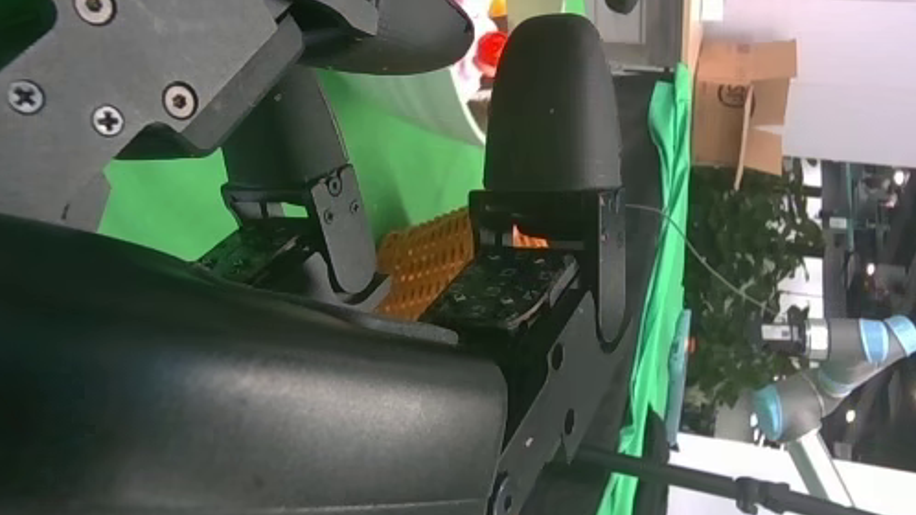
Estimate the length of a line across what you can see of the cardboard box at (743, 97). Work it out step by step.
True span ~ 51.0 cm
Opposite edges: (740, 181), (746, 45)
Span in the image = sqrt((746 - 740)**2 + (181 - 45)**2) = 136 px
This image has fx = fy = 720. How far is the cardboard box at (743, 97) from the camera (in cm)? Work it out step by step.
Depth = focal length * true span / span in the image = 720 * 51.0 / 136 = 270.0 cm
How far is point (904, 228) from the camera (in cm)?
589.3
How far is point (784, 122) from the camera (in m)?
2.818
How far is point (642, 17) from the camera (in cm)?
248.8
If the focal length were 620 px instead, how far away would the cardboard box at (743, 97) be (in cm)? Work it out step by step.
Depth = focal length * true span / span in the image = 620 * 51.0 / 136 = 232.5 cm
